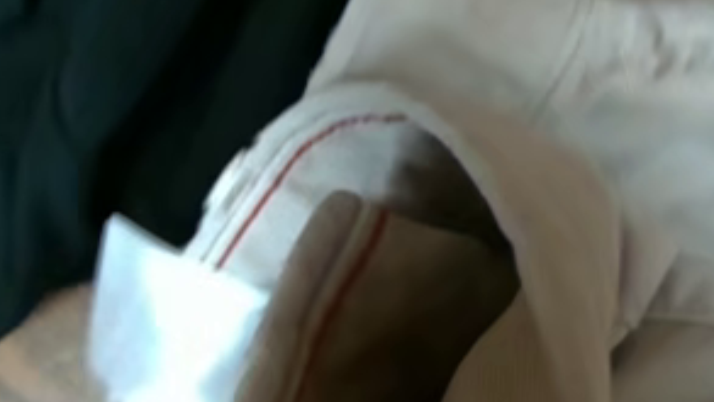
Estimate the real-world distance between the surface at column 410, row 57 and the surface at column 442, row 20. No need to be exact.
1 cm.
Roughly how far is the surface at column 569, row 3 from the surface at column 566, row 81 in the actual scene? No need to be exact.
2 cm.
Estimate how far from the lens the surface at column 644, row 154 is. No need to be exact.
18 cm.
